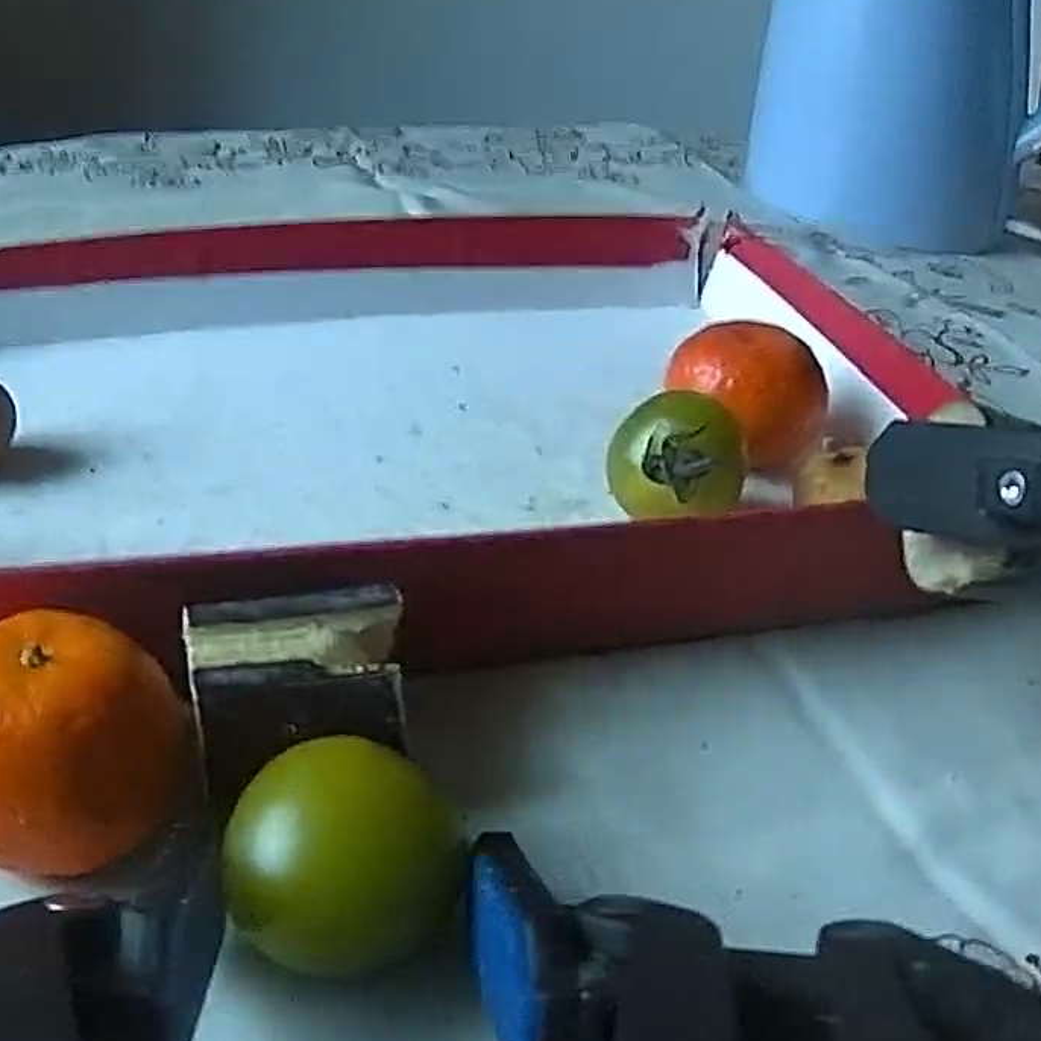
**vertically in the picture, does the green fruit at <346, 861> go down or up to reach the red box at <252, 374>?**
up

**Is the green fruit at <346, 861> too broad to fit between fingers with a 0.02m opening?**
yep

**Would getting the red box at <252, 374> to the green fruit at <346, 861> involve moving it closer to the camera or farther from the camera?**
closer

